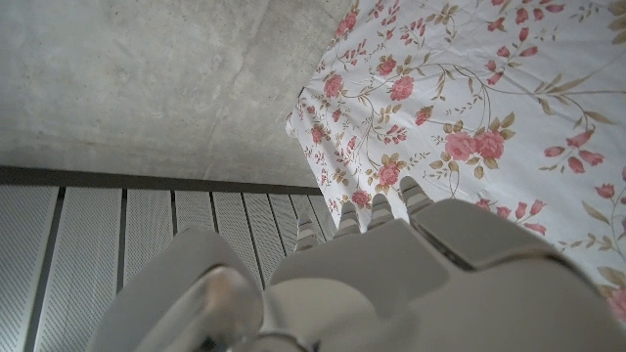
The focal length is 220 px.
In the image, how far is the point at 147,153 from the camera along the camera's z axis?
1.061m

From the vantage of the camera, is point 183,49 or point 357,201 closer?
point 357,201

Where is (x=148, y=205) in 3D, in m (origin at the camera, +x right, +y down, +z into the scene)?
(-0.812, 0.113, 1.104)

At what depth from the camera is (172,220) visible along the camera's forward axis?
3.695ft

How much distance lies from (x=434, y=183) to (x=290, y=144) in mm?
993

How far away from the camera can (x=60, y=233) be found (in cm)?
88.4

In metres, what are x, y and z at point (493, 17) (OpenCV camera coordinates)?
(0.375, -0.306, 0.440)

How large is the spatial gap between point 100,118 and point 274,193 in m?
0.976

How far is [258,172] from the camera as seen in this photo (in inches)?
57.51

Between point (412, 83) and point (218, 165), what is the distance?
42.91 inches

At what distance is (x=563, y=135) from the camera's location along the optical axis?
34.8cm

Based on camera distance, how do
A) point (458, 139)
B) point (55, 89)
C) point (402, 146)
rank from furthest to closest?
point (55, 89) → point (402, 146) → point (458, 139)

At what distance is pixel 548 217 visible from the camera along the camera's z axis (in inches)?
13.73

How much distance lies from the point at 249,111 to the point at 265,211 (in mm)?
627

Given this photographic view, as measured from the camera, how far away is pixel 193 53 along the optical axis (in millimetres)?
801

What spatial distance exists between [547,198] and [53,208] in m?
1.561

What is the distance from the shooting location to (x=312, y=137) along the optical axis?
2.696 ft

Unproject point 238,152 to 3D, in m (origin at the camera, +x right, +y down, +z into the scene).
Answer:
(-0.404, -0.157, 1.256)

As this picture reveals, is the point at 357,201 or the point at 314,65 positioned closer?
the point at 357,201

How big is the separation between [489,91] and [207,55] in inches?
34.70

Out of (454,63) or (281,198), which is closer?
(454,63)

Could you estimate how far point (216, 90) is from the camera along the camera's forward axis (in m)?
0.941

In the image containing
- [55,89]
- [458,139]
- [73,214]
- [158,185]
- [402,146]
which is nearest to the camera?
[458,139]
